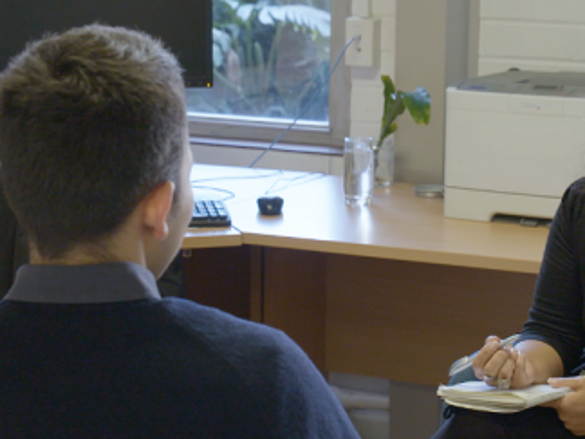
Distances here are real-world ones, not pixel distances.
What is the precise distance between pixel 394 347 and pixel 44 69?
2234 mm

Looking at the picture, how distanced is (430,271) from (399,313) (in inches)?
5.7

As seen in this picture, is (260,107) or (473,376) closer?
(473,376)

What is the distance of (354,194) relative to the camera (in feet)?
9.89

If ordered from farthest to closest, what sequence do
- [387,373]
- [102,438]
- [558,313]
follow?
[387,373] → [558,313] → [102,438]

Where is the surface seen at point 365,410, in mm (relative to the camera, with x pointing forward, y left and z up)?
(3642, -208, -544)

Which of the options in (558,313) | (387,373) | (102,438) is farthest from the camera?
(387,373)

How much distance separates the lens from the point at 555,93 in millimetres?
2716

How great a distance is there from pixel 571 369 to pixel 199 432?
1.14m

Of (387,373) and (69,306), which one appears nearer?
(69,306)

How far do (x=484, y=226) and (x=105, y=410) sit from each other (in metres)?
1.76

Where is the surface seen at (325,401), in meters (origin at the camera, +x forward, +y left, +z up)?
(1.21, -0.03, -0.17)

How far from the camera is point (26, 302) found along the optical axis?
46.2 inches

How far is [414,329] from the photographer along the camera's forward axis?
3.28m

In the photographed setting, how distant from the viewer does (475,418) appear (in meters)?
2.01

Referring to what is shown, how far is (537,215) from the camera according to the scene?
275 centimetres

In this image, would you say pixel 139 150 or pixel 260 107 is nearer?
pixel 139 150

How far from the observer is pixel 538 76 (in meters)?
2.93

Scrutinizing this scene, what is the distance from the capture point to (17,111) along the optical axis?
46.9 inches

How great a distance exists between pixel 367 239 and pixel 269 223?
0.26 m

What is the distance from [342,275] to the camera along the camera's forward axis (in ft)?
11.0

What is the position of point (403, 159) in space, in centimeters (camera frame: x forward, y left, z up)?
(336, -29, 16)

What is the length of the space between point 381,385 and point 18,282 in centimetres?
254
